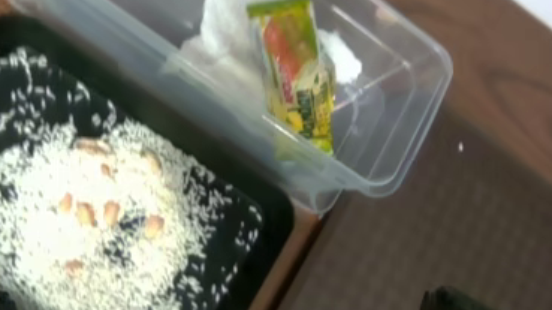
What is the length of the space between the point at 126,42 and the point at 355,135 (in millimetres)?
220

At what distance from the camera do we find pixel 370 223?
445 mm

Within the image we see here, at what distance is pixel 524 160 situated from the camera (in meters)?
0.53

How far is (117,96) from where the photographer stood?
0.38 metres

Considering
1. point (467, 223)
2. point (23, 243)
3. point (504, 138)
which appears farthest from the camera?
point (504, 138)

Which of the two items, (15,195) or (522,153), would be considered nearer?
(15,195)

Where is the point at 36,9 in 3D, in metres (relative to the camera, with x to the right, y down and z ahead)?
(-0.193, -0.117, 0.369)

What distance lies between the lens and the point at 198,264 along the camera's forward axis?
383 millimetres

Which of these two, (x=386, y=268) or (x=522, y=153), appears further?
(x=522, y=153)

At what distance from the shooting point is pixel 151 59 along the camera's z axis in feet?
1.06

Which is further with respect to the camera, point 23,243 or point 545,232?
point 545,232

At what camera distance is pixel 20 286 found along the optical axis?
1.088 feet

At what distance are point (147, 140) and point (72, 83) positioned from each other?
0.248ft

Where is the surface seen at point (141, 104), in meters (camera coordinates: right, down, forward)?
(-0.110, -0.041, 0.384)

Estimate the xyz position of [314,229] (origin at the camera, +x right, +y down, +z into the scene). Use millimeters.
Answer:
(32, 64, 426)

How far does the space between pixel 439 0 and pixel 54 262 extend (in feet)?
1.49

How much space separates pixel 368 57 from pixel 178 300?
0.822ft

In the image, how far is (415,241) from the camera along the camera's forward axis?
0.46m

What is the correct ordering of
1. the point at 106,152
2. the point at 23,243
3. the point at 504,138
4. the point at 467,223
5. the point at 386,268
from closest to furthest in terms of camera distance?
1. the point at 23,243
2. the point at 106,152
3. the point at 386,268
4. the point at 467,223
5. the point at 504,138

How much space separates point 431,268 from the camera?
0.46 m

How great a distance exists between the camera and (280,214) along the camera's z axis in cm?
40.1

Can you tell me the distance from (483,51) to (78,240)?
1.467ft

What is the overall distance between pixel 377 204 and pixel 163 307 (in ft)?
0.68
